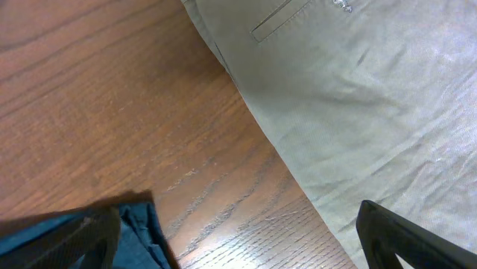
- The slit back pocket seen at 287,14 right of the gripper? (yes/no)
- Yes
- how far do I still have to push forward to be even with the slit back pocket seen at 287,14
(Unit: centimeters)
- 13.8 centimeters
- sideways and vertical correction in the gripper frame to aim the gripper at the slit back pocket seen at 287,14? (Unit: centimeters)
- 3.9 centimeters right, then 7.7 centimeters up
